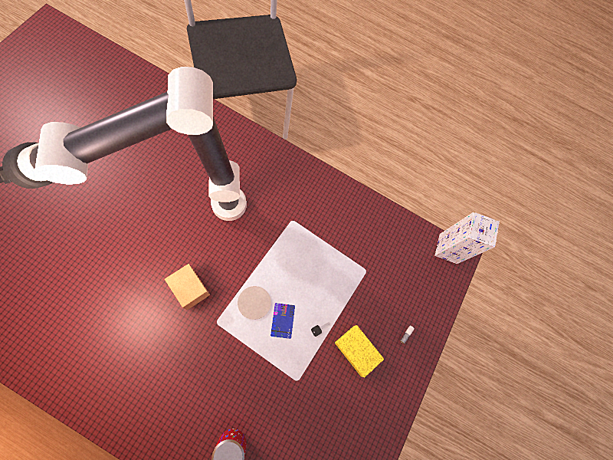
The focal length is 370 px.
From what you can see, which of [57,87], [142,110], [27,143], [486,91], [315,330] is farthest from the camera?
[486,91]

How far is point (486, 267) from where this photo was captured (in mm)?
2011

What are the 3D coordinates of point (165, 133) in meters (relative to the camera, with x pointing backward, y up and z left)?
(-1.099, 0.284, 0.415)

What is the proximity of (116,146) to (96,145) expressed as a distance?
0.029m

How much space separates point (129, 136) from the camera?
60.5 cm

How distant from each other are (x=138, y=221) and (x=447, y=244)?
84.4cm

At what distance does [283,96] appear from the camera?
7.206 feet

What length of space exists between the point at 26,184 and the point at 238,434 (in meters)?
0.674

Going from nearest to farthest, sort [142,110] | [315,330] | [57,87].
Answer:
[142,110], [315,330], [57,87]

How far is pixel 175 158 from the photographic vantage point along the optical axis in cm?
107.9

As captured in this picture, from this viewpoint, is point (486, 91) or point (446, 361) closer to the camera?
point (446, 361)

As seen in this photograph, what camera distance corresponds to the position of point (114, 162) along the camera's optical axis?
1053mm

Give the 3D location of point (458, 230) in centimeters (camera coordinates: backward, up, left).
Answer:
(-97.8, -0.1, -40.0)

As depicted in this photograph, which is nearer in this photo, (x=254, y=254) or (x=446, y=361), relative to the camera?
(x=254, y=254)

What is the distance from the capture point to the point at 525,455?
1739 millimetres

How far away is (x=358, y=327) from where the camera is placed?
0.956 metres

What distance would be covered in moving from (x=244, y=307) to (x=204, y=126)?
511 mm

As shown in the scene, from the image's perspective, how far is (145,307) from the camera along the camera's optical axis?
94.4cm

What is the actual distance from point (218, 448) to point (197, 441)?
13.7 cm

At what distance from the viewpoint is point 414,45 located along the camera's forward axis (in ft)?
7.995

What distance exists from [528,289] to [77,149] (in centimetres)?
214.4

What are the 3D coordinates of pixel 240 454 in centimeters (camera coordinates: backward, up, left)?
(-76.3, -45.9, 13.4)
